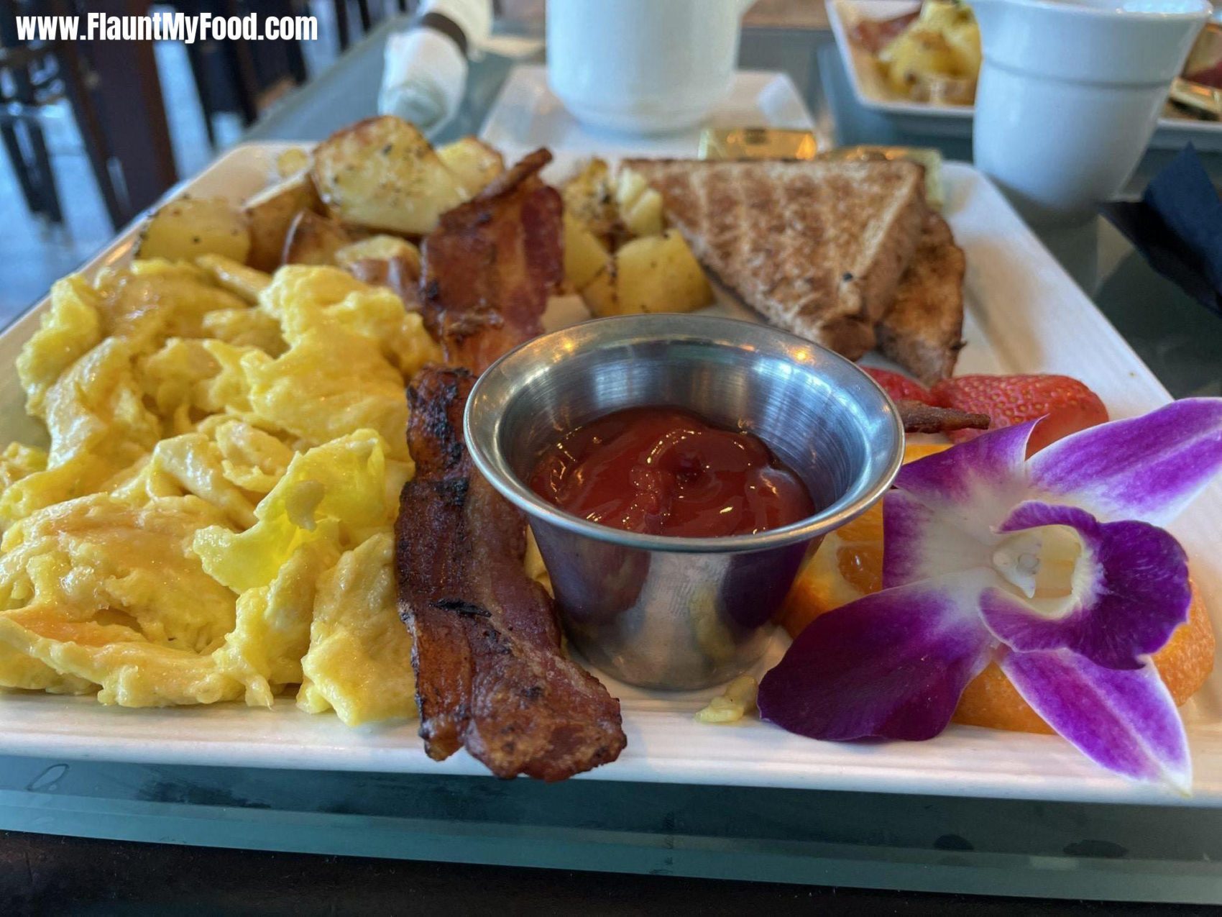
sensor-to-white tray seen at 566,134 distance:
362 mm
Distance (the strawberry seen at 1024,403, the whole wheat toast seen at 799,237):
84 mm
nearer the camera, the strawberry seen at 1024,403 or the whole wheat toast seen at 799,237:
the strawberry
